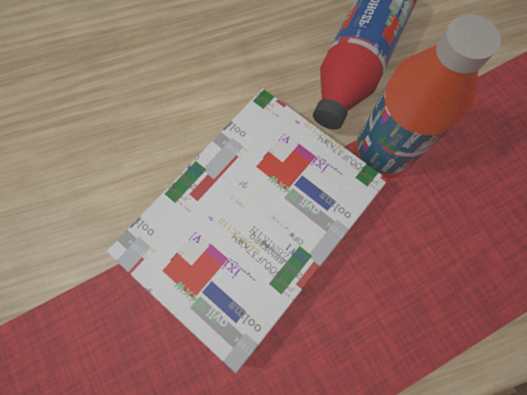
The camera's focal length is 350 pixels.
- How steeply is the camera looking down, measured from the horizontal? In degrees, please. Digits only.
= 74
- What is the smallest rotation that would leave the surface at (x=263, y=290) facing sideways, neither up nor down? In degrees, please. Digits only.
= 90
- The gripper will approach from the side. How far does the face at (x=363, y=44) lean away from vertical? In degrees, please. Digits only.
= 87
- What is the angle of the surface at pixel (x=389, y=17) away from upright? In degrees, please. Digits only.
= 67
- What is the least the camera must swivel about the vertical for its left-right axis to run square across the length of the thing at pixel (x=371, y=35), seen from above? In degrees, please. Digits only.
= 28
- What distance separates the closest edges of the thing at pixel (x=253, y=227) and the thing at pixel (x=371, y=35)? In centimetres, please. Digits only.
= 1
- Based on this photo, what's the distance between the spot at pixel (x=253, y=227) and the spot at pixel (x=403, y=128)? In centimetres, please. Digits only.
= 14
